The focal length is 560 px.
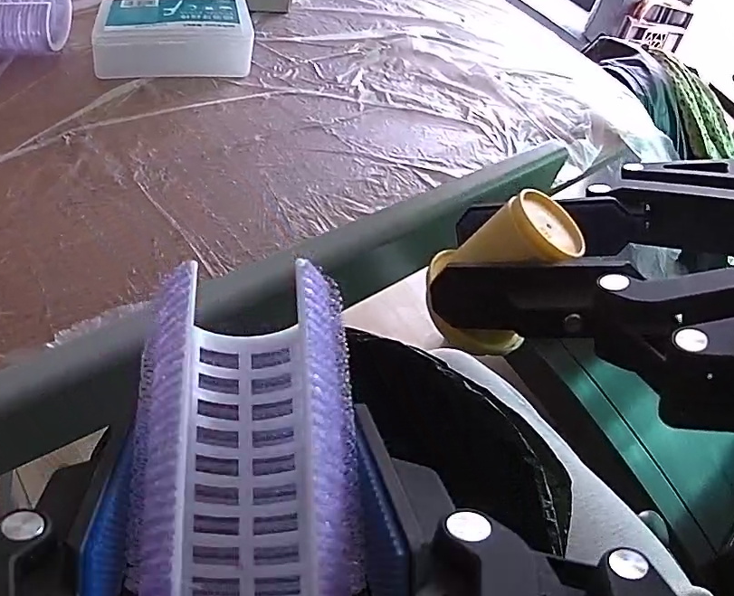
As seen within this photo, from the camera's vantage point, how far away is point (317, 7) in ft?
1.103

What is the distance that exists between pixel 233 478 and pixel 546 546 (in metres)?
0.221

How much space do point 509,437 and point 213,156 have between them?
20.4 centimetres

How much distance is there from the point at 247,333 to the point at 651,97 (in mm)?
932

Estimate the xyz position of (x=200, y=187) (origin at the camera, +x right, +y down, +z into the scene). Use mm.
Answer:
(-63, -43, 204)

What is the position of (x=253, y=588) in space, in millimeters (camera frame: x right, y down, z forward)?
(-16, 46, 78)

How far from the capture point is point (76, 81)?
230mm

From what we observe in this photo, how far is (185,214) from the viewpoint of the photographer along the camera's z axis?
19.3 cm

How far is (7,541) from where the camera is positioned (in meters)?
0.062

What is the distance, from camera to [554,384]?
3.511 ft

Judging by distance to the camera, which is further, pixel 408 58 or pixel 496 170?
pixel 408 58

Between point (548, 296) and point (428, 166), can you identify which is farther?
point (428, 166)

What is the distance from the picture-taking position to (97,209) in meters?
0.184

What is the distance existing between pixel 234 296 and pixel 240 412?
0.064 m

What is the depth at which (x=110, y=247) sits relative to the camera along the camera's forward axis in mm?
176

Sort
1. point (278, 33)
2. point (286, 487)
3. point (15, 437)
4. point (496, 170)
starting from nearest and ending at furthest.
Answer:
point (286, 487) < point (15, 437) < point (496, 170) < point (278, 33)

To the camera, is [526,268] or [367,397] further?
[367,397]

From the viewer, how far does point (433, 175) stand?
24.6cm

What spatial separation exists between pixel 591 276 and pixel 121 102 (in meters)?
0.210

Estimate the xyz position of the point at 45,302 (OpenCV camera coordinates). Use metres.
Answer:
(-0.101, 0.002, 0.155)

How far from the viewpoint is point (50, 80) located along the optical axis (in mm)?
227

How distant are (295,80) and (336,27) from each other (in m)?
0.083

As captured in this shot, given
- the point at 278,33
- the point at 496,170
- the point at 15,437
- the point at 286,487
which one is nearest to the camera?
the point at 286,487
